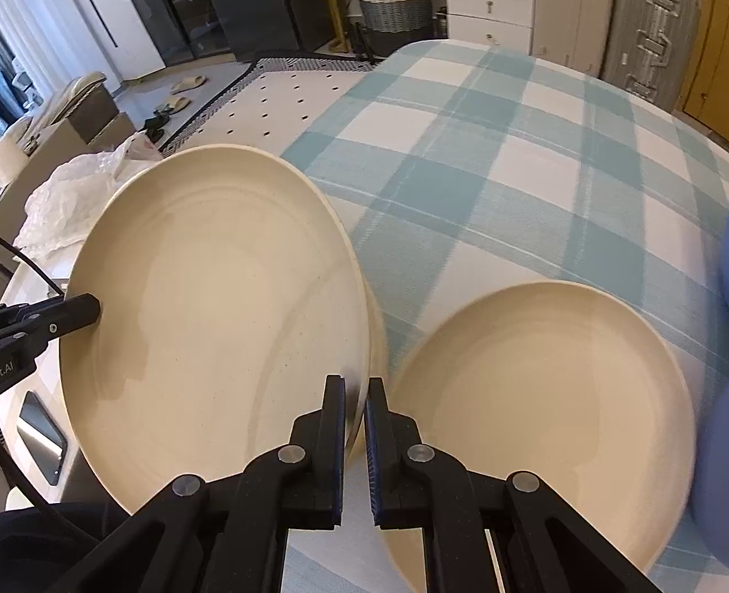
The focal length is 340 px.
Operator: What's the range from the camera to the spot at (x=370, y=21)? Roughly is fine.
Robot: approximately 132cm
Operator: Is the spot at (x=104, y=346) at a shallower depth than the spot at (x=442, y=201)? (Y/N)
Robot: Y
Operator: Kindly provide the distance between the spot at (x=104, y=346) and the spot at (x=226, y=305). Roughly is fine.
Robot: approximately 9cm
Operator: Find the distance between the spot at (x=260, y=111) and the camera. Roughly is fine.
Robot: approximately 124cm
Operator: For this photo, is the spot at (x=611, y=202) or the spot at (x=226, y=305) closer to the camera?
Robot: the spot at (x=226, y=305)
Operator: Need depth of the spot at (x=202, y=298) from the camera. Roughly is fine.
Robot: approximately 16cm
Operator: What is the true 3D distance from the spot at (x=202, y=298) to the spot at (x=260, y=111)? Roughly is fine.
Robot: approximately 138cm
